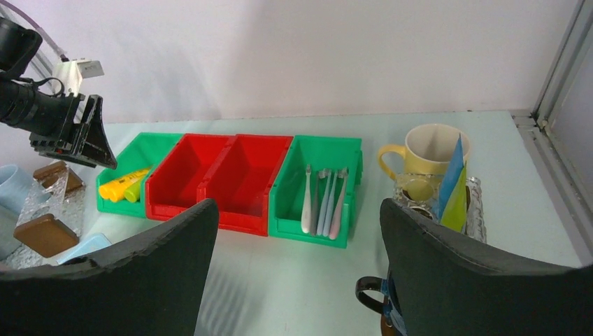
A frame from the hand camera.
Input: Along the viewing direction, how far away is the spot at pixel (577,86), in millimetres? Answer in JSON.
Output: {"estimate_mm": 516}
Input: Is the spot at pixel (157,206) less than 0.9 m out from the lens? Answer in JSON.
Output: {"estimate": true}
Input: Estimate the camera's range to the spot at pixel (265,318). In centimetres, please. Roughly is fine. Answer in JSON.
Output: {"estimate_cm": 40}
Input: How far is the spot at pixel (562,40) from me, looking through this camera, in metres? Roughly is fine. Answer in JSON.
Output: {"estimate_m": 0.52}
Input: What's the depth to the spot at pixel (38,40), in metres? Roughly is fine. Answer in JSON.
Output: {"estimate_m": 0.39}
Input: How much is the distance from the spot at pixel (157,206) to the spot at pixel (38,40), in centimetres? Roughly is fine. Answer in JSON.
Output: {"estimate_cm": 28}
